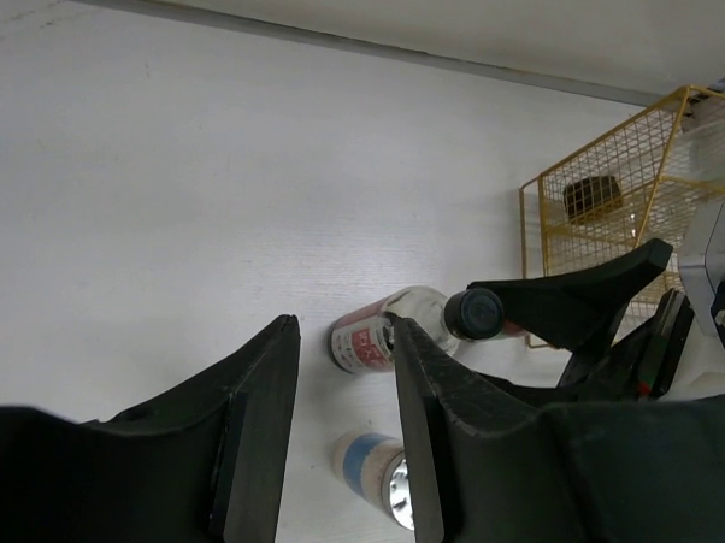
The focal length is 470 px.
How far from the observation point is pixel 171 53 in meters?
0.509

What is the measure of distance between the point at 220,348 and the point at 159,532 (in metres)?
0.421

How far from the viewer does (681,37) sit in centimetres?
64.8

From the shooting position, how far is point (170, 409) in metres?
0.076

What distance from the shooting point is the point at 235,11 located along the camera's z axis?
542 millimetres

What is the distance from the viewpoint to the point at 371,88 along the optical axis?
0.583 meters

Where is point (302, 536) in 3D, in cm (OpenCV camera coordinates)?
(-5.7, 25.4, 44.7)

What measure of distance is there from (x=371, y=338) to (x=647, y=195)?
0.332m

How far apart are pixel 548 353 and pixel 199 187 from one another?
1.489 feet

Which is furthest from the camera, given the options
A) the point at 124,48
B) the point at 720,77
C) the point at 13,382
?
the point at 720,77

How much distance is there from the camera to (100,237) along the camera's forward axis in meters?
0.446

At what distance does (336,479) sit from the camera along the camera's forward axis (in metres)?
0.469

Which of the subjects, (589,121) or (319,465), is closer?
(319,465)

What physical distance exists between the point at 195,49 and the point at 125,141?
5.28 inches

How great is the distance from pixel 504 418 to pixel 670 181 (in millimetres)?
478

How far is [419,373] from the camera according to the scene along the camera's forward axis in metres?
0.095

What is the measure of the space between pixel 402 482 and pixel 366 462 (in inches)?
2.07

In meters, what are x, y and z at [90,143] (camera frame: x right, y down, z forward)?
(-0.267, -0.126, 0.461)

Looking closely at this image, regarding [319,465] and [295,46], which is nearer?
[319,465]

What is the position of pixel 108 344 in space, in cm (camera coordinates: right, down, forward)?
(-23.2, 6.7, 42.9)

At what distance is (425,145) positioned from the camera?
0.592 m

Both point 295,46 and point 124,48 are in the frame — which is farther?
point 295,46

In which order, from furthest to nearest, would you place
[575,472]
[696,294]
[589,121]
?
[589,121] → [696,294] → [575,472]
